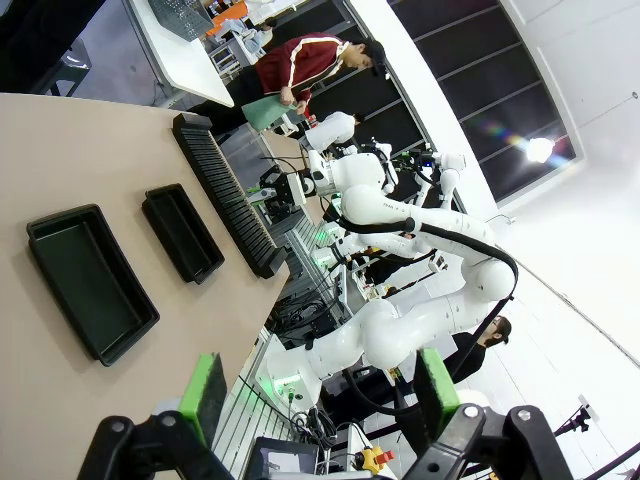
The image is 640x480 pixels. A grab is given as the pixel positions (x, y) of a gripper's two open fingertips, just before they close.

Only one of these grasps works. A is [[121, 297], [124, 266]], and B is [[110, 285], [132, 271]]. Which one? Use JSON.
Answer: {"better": "B", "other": "off_balance"}

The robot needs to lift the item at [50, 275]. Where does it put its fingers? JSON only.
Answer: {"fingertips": [[51, 322], [73, 296]]}

